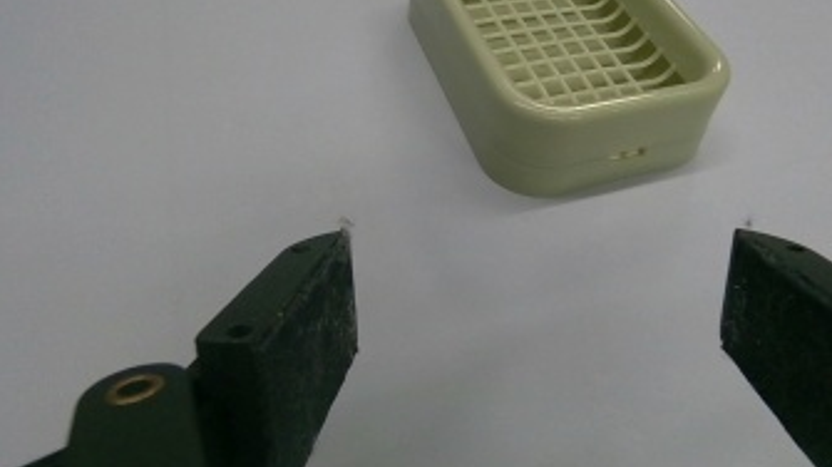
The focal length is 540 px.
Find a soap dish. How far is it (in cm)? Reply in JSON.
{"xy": [582, 70], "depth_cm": 19.5}
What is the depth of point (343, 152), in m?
0.184
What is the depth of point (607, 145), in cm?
17.2
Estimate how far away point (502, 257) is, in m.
0.165
